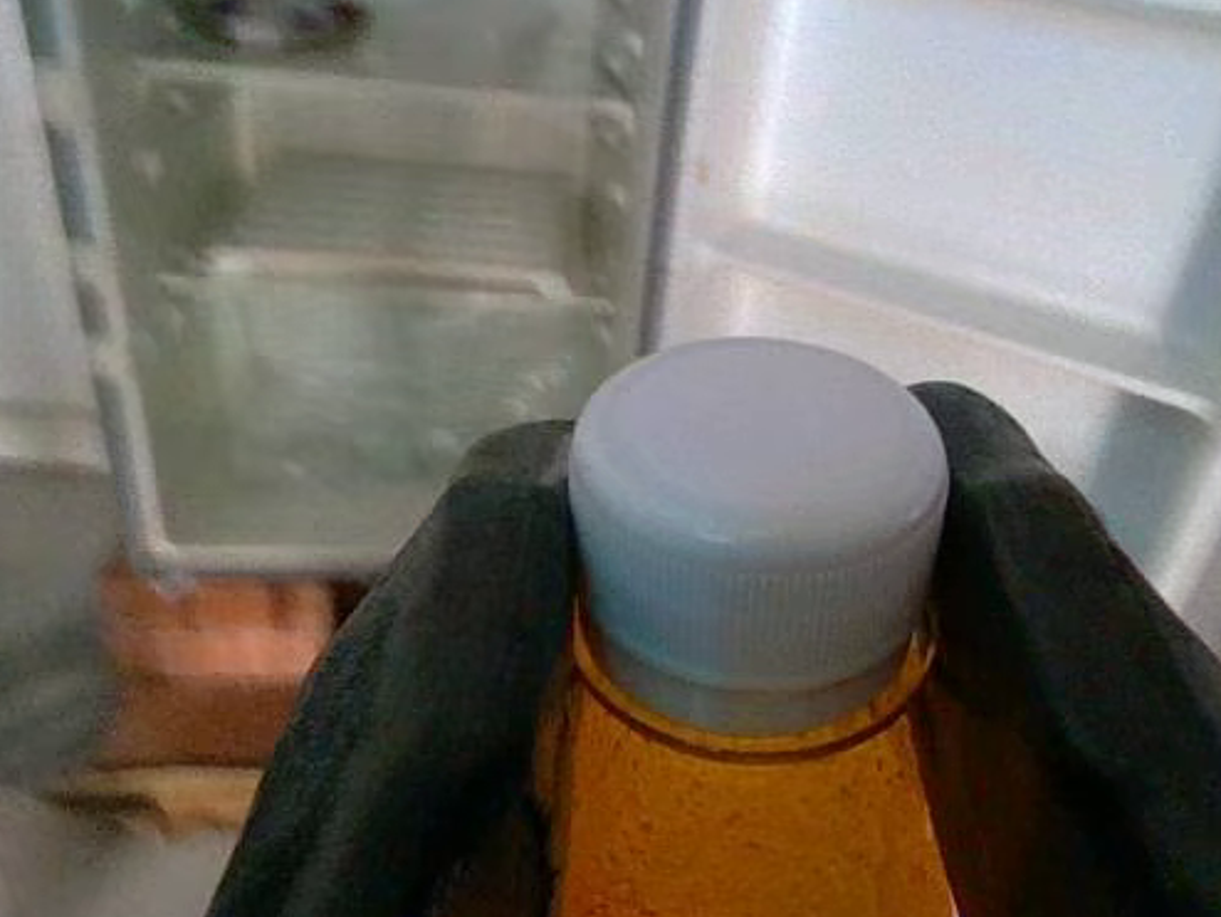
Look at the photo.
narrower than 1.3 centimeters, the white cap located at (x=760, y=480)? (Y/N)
N.
